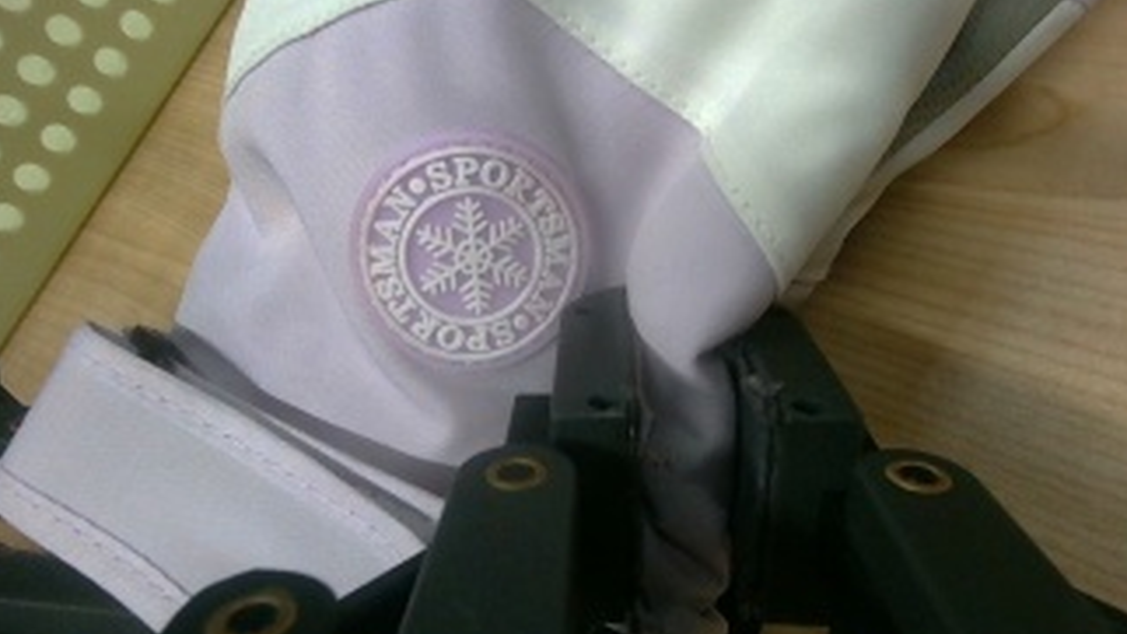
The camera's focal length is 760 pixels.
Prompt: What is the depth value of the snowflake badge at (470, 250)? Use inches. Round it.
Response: That's 4 in.

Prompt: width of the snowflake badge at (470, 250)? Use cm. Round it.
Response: Roughly 3 cm.

